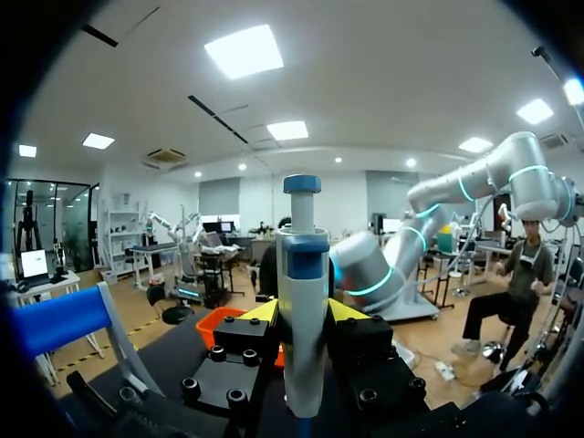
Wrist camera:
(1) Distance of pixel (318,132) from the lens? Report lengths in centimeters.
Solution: Pixel (318,132) sits about 305.3 centimeters away.
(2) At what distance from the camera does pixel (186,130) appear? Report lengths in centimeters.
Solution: Estimated at 239.5 centimeters.
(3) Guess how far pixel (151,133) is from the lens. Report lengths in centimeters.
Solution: I'd say 211.6 centimeters.
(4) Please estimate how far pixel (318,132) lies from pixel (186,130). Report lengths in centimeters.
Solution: About 222.6 centimeters, straight-line.
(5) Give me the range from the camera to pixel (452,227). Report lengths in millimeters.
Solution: Its depth is about 3110 millimeters.
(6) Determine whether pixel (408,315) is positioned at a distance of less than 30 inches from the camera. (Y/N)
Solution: N
